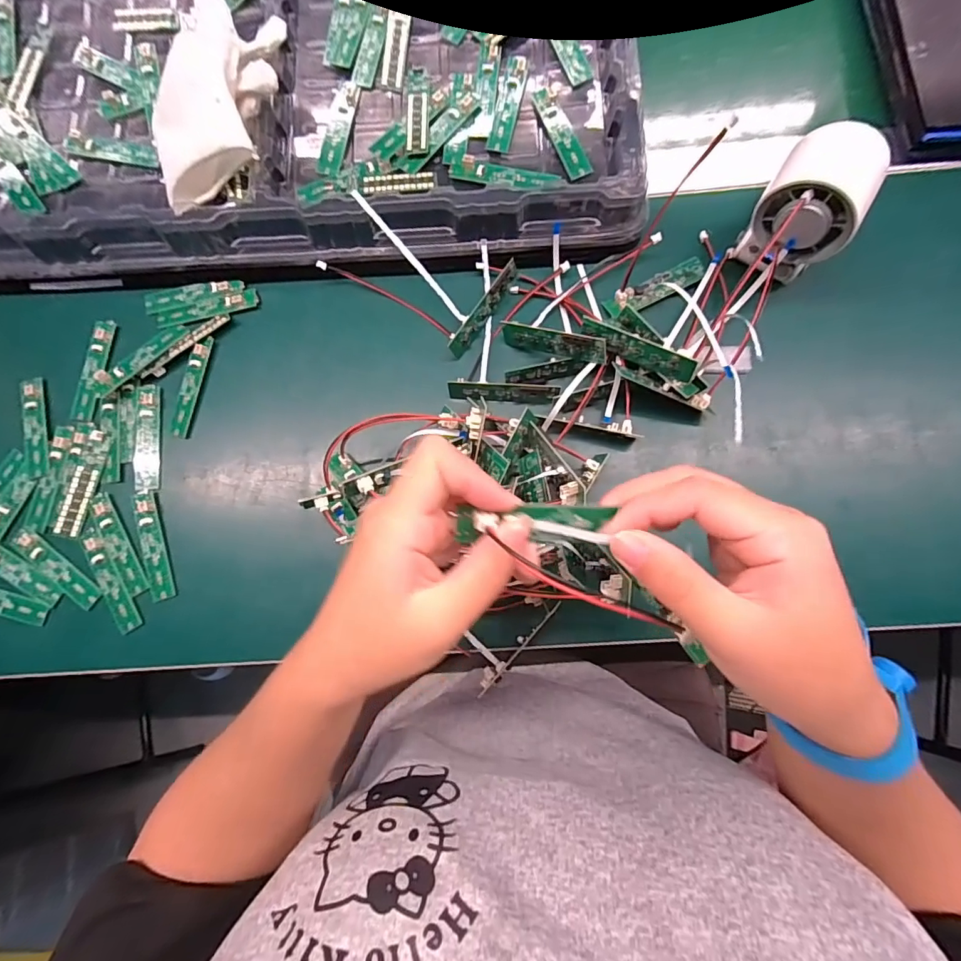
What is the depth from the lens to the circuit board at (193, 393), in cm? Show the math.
Edges: (204, 339), (176, 437)
Physical span across the line of sight ~ 8.2 cm
Span in the image = sqrt((204 - 176)**2 + (437 - 339)**2) = 102 px
Focal length ~ 470 px
Depth = focal length * physical span / span in the image = 470 * 8.2 / 102 = 37.8 cm
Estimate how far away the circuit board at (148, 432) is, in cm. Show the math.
Edges: (146, 385), (146, 493)
Physical span across the line of sight ~ 8.6 cm
Span in the image = 493 - 385 = 108 px
Depth = focal length * physical span / span in the image = 470 * 8.6 / 108 = 37.4 cm
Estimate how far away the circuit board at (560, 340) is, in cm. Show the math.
Edges: (502, 334), (606, 353)
Physical span across the line of sight ~ 7.8 cm
Span in the image = sqrt((606 - 502)**2 + (353 - 334)**2) = 106 px
Depth = focal length * physical span / span in the image = 470 * 7.8 / 106 = 34.6 cm
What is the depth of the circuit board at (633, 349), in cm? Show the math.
Edges: (582, 327), (696, 374)
Physical span across the line of sight ~ 8.5 cm
Span in the image = sqrt((696 - 582)**2 + (374 - 327)**2) = 123 px
Depth = focal length * physical span / span in the image = 470 * 8.5 / 123 = 32.5 cm
